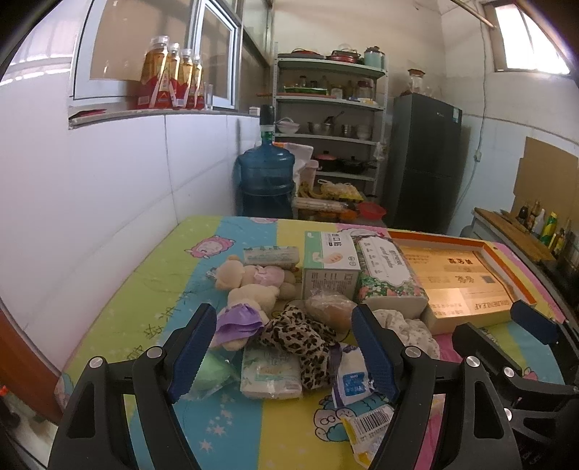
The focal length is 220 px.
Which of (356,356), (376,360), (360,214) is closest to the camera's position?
(376,360)

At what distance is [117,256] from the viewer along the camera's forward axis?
29.7 centimetres

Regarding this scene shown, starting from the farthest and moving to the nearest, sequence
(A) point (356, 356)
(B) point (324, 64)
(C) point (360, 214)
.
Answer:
1. (B) point (324, 64)
2. (C) point (360, 214)
3. (A) point (356, 356)

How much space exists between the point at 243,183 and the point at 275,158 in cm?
19.0

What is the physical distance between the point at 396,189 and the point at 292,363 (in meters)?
2.022

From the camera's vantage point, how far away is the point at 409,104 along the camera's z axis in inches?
54.57

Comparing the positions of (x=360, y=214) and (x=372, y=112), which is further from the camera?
(x=372, y=112)

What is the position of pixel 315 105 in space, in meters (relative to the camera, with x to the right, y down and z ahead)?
(0.287, -1.392, 1.858)

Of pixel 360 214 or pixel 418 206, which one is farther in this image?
pixel 418 206

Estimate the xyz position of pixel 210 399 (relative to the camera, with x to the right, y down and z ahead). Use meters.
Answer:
(-0.071, 0.143, 0.167)

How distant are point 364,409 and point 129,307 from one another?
31.7 centimetres

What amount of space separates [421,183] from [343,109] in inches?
40.72

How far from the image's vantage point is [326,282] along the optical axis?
249 mm

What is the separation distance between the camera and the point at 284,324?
19.3 cm

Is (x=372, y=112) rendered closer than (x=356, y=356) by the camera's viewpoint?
No

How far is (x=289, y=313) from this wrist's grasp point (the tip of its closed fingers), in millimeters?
91

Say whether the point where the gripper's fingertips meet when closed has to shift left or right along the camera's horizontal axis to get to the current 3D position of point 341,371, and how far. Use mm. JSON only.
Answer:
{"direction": "right", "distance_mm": 51}

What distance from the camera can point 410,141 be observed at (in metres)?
1.510

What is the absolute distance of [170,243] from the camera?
40.2 cm

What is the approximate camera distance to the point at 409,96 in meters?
1.352

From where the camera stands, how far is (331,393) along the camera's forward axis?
0.177 m

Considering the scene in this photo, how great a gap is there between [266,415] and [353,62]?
7.447 feet

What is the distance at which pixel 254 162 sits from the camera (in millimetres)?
935

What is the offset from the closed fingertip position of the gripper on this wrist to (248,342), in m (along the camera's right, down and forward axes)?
(-0.036, 0.056, 0.067)

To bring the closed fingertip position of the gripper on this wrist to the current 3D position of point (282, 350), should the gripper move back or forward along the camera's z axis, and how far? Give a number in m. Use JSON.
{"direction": "forward", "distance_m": 0.053}

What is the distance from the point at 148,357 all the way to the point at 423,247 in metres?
0.477

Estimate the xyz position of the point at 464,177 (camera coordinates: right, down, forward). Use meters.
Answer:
(1.740, -0.685, 1.583)
